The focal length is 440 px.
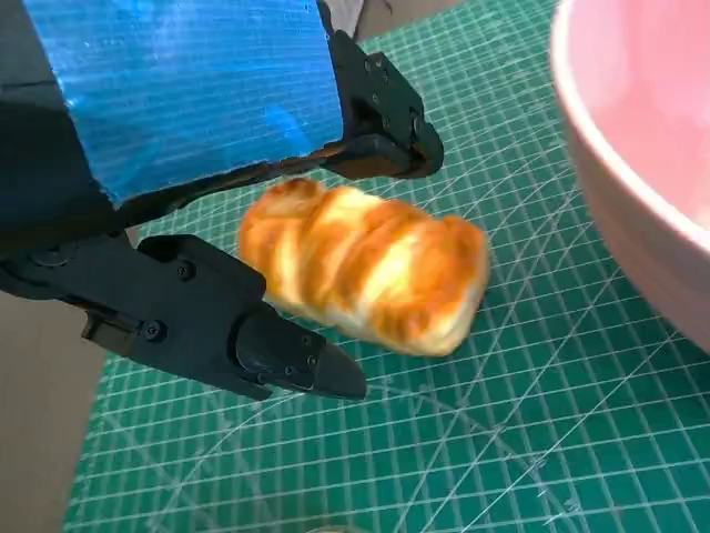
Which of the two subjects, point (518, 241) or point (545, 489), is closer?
point (545, 489)

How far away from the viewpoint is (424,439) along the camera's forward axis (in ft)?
0.55

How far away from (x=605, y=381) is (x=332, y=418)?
106mm

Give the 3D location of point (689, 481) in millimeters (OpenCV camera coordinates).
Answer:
(106, 67, 136)

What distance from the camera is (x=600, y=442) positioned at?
0.486ft

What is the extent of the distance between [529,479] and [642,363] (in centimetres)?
5.9

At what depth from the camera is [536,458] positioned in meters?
0.15

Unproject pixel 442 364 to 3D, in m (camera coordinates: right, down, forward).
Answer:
(0.037, 0.040, 0.181)

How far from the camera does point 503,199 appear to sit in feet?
0.71

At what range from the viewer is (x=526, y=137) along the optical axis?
0.23m

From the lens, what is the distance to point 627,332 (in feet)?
0.54

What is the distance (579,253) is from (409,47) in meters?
0.21

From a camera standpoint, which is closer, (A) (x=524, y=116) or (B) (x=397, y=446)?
(B) (x=397, y=446)

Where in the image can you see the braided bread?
(367, 265)

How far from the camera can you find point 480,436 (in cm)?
16.1

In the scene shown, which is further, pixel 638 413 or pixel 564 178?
pixel 564 178

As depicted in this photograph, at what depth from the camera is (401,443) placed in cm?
16.8

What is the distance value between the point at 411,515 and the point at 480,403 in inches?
1.89
